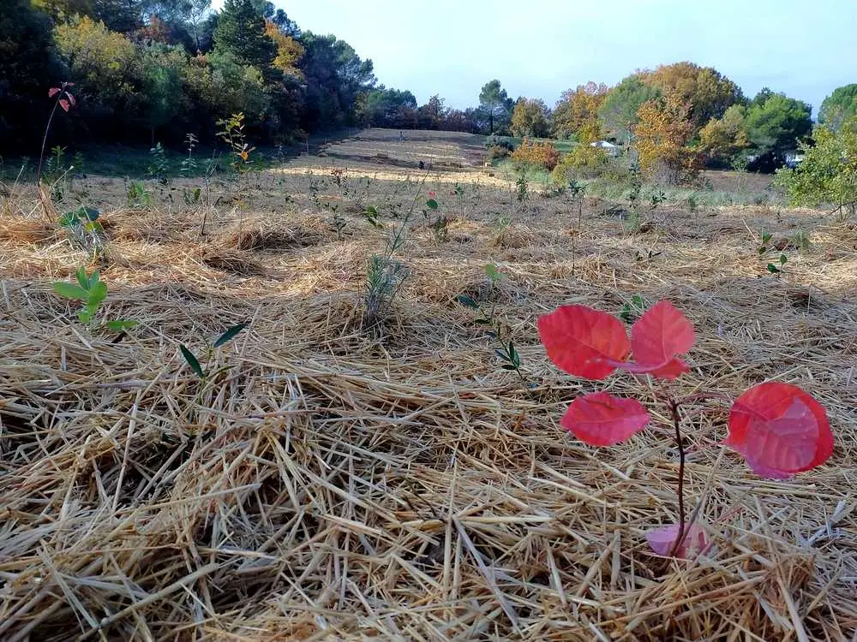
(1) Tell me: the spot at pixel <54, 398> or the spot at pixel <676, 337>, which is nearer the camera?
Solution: the spot at pixel <676, 337>
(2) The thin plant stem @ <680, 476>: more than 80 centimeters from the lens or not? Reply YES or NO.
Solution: NO
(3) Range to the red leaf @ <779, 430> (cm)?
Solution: 33.3 centimeters
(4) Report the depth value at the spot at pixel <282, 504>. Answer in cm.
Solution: 44.8 centimeters
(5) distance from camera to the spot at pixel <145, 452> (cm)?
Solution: 47.6 centimeters
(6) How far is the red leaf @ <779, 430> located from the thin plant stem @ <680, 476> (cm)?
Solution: 6.4 centimeters
